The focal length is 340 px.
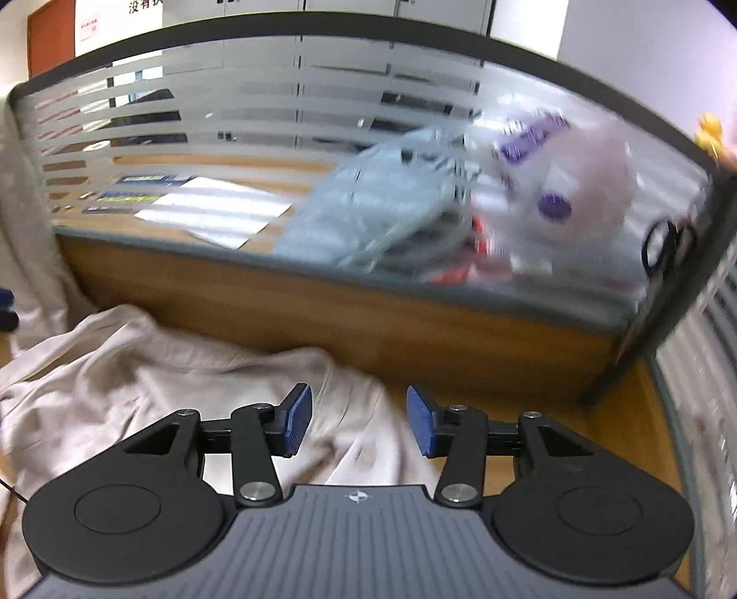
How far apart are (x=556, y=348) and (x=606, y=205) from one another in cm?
14.2

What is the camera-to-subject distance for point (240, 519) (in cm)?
4.4

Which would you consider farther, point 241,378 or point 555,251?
point 241,378

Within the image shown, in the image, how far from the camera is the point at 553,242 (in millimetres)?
234

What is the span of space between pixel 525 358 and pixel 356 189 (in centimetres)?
21.6

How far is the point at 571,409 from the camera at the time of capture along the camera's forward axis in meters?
0.33

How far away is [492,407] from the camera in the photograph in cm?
33.7

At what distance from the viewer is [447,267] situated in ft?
0.89

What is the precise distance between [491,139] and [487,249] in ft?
0.29

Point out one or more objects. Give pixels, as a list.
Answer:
- frosted striped glass screen [322,161]

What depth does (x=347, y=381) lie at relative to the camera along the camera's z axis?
0.33 m

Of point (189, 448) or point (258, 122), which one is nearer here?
point (189, 448)

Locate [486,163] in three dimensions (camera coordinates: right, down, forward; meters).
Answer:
(0.092, -0.106, 0.217)

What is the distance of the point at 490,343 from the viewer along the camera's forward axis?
0.965 feet

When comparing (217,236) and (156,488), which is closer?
(156,488)

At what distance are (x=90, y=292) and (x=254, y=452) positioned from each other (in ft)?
1.39

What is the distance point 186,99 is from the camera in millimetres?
189

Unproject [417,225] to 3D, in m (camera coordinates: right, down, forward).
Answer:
(0.045, -0.067, 0.255)
